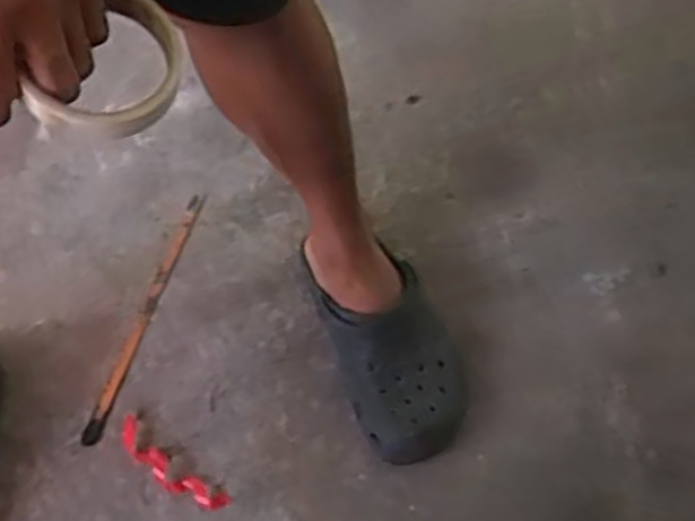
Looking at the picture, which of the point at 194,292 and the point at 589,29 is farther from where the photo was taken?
the point at 589,29

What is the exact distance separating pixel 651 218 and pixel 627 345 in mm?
239

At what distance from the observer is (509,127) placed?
42.52 inches

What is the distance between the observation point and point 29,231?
103.2cm

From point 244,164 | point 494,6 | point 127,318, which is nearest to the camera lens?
point 127,318

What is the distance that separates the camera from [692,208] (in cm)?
108.0

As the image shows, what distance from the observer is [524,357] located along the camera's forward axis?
37.43 inches

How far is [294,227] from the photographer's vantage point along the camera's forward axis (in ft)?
3.431

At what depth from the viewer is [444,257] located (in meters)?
1.000

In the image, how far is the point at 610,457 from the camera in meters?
0.865

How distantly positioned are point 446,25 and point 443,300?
1.306ft

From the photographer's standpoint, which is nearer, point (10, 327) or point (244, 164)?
point (10, 327)

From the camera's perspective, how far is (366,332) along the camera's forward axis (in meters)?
0.885

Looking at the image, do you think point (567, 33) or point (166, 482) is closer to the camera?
point (166, 482)

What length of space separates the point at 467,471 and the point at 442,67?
0.534 metres

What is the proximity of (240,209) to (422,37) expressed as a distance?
34.8 cm

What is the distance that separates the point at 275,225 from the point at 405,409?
12.11 inches

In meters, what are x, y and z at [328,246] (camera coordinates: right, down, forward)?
(-0.018, -0.013, 0.844)

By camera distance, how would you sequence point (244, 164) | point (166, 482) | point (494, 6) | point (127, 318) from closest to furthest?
1. point (166, 482)
2. point (127, 318)
3. point (244, 164)
4. point (494, 6)

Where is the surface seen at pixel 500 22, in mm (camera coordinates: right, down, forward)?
(204, -319, 1191)

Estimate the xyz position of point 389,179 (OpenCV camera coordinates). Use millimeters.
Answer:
(51, -98, 1077)

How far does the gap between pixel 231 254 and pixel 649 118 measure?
600mm

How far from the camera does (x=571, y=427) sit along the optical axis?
2.923ft
